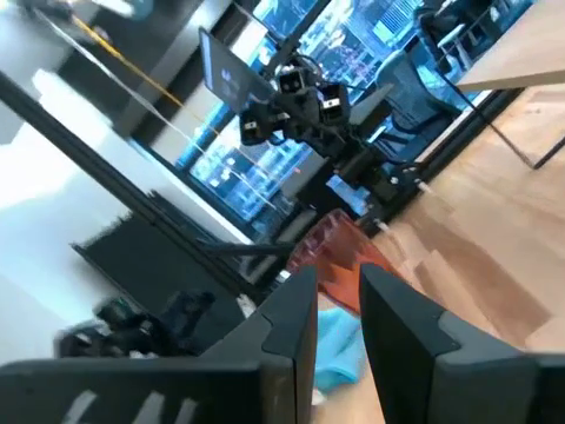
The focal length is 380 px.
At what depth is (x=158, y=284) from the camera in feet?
10.905

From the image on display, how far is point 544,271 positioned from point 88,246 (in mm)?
3509

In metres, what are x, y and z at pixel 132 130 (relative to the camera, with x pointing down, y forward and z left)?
(-0.824, 3.963, 1.504)

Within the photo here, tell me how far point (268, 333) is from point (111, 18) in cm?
434.2

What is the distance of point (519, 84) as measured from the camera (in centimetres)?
30.9

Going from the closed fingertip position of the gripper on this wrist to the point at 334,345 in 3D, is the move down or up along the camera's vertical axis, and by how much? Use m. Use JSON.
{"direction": "down", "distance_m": 0.158}

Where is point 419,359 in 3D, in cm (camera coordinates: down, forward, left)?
(2.5, 6.2, -2.3)

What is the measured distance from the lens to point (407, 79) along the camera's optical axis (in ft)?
9.022

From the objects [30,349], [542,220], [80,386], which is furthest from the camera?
[30,349]

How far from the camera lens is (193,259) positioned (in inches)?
31.99

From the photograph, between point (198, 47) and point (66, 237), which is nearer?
point (66, 237)

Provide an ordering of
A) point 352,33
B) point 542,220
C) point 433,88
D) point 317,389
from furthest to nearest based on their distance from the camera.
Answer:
point 352,33 → point 433,88 → point 317,389 → point 542,220

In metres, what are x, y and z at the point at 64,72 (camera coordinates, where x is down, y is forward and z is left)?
(-1.360, 3.863, 2.122)

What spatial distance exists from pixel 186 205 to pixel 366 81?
2.148 m

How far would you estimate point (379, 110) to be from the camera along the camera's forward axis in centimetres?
110.9

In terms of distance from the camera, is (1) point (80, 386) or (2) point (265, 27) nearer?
(1) point (80, 386)

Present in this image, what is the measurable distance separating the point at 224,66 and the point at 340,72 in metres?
2.566

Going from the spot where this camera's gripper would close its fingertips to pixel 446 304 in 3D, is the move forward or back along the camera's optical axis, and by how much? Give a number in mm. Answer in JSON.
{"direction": "forward", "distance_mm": 310}

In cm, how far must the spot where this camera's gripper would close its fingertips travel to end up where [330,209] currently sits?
107.2

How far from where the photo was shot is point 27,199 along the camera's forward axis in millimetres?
3316

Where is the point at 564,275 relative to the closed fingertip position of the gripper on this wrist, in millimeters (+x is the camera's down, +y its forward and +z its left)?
(35, 206, -226)

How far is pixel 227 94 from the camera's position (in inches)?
57.18

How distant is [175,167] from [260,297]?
11.202ft

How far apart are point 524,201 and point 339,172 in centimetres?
35.7

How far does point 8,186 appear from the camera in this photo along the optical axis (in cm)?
328.3

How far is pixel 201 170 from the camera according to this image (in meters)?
3.988

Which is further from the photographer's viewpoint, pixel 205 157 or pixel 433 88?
pixel 205 157
